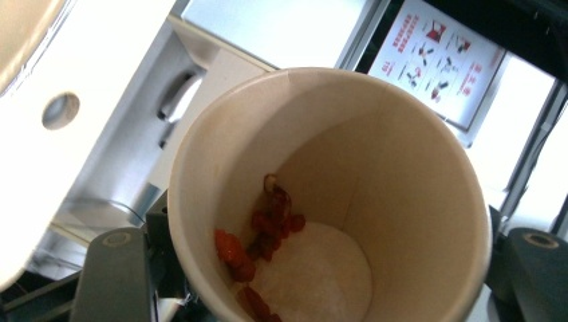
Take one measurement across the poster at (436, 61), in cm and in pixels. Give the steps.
True size: about 58.0 cm
Opposite edges: (389, 33), (485, 91)
Size in the image = sqrt((485 - 389)^2 + (91 - 33)^2) = 112 px
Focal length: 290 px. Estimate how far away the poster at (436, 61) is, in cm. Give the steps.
Distance from the camera = focal length * true size / size in the image = 290 * 58.0 / 112 = 150.2 cm
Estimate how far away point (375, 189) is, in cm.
12.2
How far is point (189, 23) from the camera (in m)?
1.45
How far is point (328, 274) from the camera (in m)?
0.13
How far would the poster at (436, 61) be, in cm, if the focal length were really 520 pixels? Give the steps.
Distance from the camera = focal length * true size / size in the image = 520 * 58.0 / 112 = 269.3 cm
